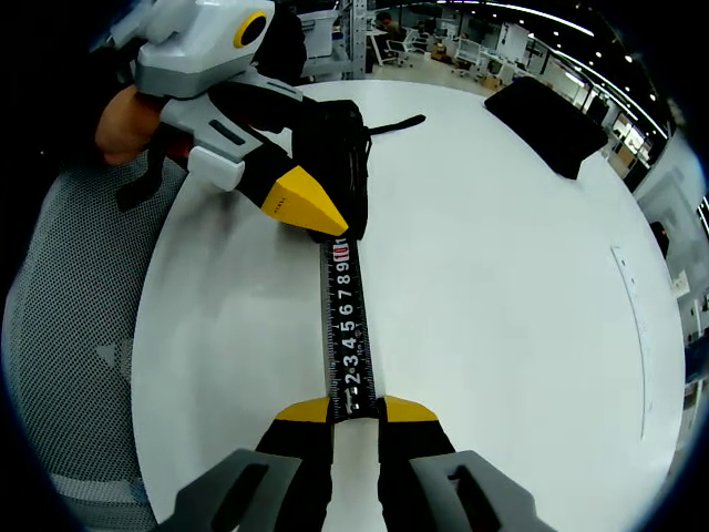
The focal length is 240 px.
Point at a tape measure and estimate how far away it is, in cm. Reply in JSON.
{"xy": [350, 374], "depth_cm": 10.7}
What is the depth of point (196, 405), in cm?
12.1
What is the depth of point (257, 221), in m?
0.184
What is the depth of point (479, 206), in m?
0.187
